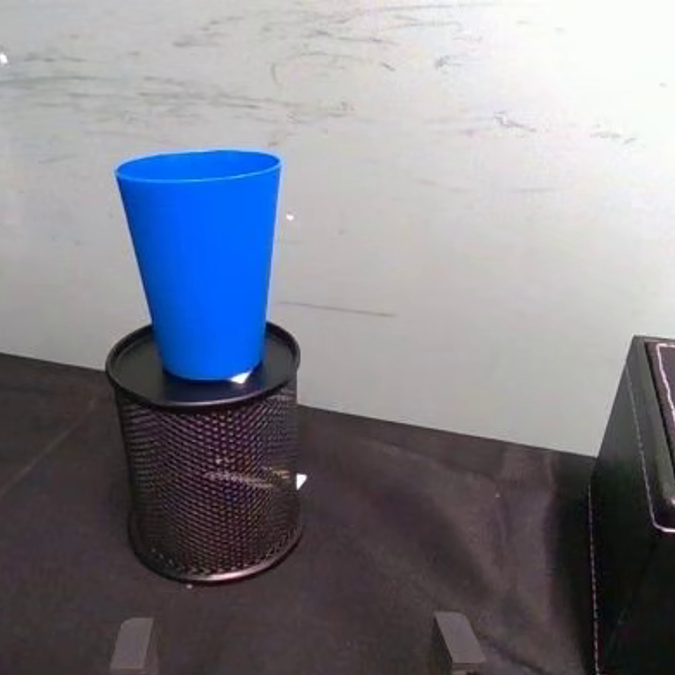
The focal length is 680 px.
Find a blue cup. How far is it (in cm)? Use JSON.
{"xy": [197, 259], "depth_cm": 24.7}
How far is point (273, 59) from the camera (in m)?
0.597
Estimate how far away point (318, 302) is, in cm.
69.9
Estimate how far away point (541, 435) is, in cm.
67.8
